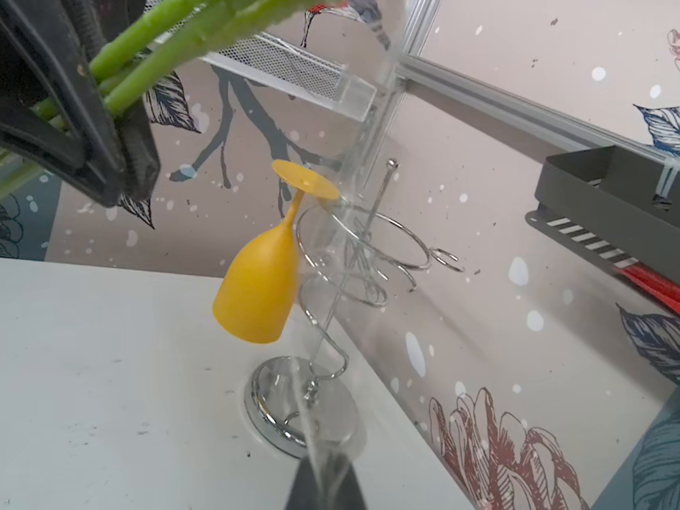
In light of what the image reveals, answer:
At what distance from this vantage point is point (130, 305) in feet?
2.109

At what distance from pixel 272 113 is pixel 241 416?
0.437 meters

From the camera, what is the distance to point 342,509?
8.1 cm

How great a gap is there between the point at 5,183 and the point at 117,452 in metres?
0.357

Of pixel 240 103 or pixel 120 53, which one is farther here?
pixel 240 103

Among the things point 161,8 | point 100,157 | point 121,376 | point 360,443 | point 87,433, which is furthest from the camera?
point 360,443

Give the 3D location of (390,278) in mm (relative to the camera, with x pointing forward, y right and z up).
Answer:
(821, 83, -33)

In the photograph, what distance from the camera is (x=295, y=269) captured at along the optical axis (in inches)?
20.22

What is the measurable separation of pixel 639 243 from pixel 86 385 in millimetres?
526

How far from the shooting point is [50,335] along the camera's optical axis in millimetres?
539

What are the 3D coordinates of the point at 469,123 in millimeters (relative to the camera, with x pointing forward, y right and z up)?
(721, 194, 187)

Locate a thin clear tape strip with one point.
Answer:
(356, 226)

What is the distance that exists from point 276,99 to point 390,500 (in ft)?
1.803

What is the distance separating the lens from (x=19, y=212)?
656 mm

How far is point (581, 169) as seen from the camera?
1.612ft

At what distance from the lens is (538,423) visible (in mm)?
611

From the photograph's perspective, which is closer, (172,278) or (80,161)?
(80,161)

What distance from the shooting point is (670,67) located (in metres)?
0.526
